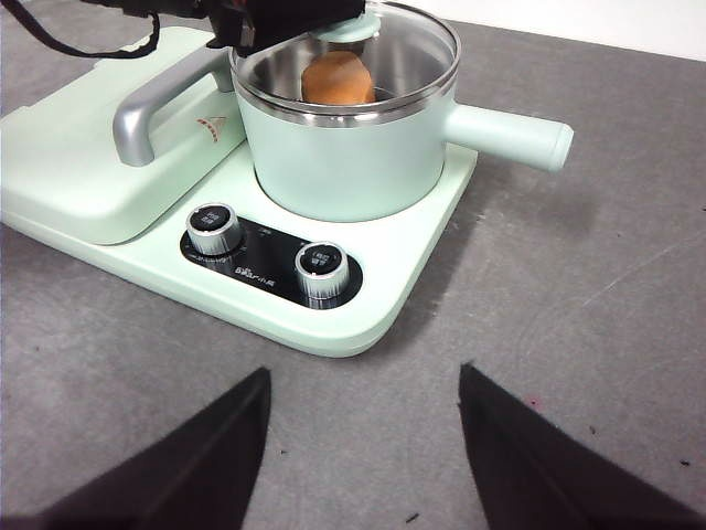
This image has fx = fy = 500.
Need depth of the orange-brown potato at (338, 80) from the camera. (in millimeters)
The orange-brown potato at (338, 80) sits about 335mm away.
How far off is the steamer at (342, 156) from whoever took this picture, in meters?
The camera is 0.315m from the steamer at (342, 156).
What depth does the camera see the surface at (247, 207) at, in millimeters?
372mm from the camera.
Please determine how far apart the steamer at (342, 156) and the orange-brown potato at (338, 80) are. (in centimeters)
5.9cm or so.
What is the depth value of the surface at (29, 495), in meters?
Maybe 0.291m.
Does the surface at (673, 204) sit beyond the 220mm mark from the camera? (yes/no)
Yes
